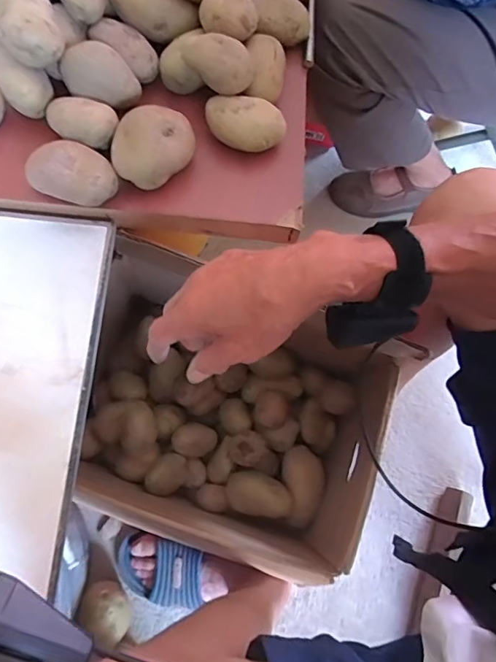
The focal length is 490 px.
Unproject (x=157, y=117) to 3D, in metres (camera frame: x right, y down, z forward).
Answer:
(-0.080, -0.190, 0.422)

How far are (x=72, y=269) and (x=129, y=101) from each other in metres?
0.174

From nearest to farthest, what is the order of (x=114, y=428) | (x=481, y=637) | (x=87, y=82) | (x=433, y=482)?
(x=481, y=637) < (x=87, y=82) < (x=114, y=428) < (x=433, y=482)

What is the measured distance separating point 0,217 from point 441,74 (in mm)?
570

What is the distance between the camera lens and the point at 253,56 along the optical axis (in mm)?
461

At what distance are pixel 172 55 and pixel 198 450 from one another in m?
0.516

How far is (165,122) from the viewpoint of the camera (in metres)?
0.424

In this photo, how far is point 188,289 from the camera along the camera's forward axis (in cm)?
36.6

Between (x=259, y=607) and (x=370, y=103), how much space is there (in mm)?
659

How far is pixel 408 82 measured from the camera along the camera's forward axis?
24.97 inches

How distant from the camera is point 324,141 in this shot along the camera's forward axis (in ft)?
3.086

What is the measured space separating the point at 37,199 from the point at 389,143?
558 millimetres

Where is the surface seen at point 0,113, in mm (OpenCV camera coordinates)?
(-232, -204, 448)

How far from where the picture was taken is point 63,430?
0.426 m

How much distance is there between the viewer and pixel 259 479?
27.24 inches

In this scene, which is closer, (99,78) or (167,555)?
(99,78)

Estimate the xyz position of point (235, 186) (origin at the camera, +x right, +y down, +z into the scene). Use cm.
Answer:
(-1.3, -14.6, 48.1)

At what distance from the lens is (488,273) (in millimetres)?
338

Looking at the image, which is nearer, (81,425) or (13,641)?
(13,641)

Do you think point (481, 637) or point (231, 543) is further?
point (231, 543)

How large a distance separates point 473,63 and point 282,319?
1.702 feet

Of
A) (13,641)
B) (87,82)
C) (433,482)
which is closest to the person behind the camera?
(13,641)

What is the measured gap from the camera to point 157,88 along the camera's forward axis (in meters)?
0.490
